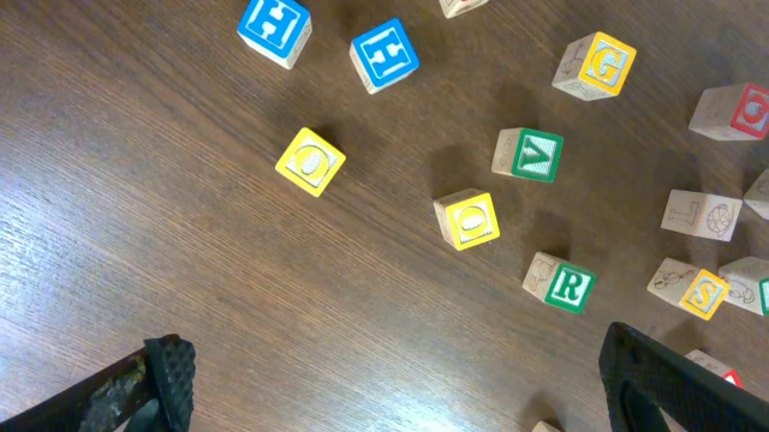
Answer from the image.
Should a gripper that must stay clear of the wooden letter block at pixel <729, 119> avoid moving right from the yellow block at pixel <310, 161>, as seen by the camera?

yes

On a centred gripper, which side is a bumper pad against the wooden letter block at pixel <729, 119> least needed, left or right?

left

